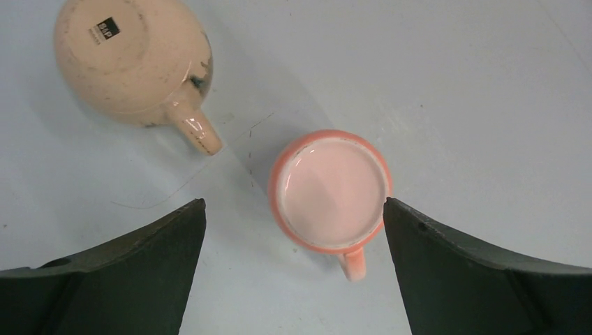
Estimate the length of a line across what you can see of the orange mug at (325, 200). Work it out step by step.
Actual size ≈ 7.9 cm
Opposite edges: (308, 249), (351, 133)
Size in the image = √((351 − 308)² + (249 − 133)²) = 124 px
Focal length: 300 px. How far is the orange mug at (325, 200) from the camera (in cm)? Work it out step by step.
Depth = focal length × actual size ÷ size in the image = 300 × 7.9 ÷ 124 = 19.1 cm
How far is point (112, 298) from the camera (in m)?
0.072
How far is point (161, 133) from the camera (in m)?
0.270
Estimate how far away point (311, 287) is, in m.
0.278
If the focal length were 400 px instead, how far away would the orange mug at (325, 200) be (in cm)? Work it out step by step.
Depth = focal length × actual size ÷ size in the image = 400 × 7.9 ÷ 124 = 25.5 cm
